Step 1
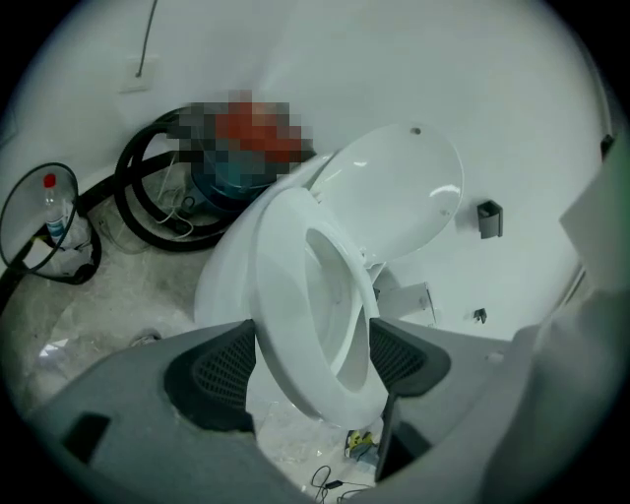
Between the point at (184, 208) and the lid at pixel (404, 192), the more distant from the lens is the point at (184, 208).
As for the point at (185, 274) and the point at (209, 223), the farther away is the point at (209, 223).
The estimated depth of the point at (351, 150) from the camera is 31.3 cm.
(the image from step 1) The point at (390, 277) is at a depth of 101.3 cm.
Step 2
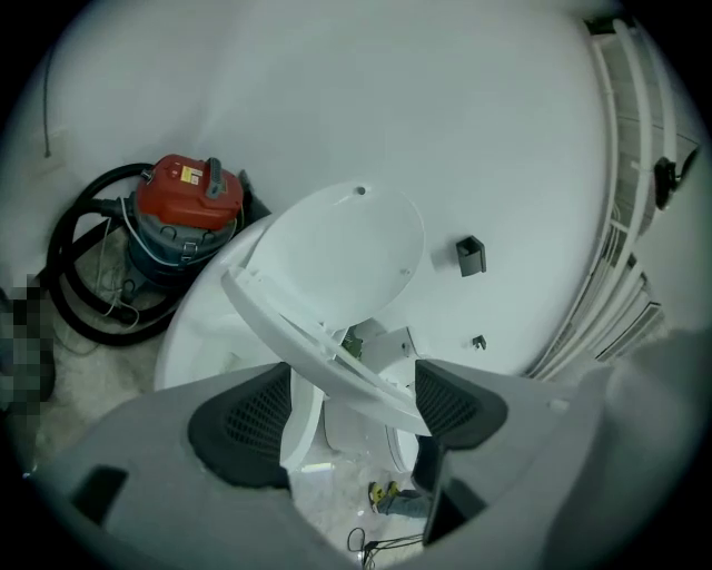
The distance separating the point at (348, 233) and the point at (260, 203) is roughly 40.1 cm.
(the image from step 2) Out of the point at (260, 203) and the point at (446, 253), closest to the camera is the point at (260, 203).
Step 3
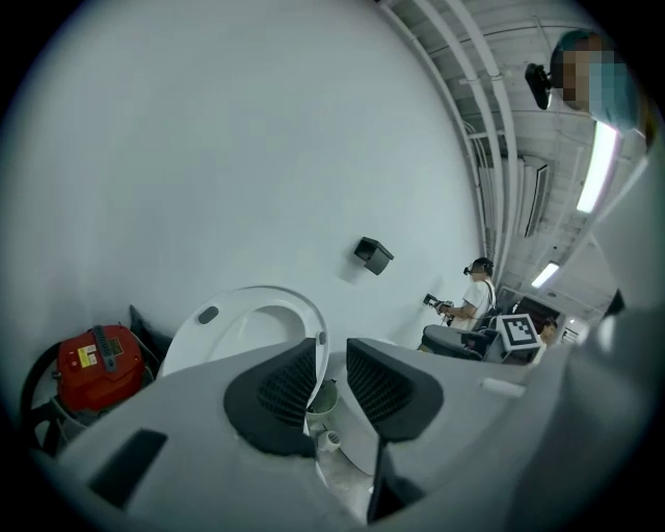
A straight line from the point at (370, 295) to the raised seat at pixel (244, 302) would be 82.8 cm long.
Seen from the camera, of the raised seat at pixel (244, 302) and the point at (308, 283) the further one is the point at (308, 283).
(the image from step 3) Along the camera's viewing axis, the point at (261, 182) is 48.7 cm out.
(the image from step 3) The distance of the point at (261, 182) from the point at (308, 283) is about 46.0 cm.
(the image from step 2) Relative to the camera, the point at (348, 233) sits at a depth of 37.8 cm.
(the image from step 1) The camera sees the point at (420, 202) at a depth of 36.8 cm.
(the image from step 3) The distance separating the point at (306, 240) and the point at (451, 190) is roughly 143.3 cm.
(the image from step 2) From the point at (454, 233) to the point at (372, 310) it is 58.4 cm.
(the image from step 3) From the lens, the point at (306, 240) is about 64.4 cm away.
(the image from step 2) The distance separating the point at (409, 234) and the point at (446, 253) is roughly 51.6 cm.
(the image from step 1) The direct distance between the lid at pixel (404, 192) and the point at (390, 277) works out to 80.4 cm.
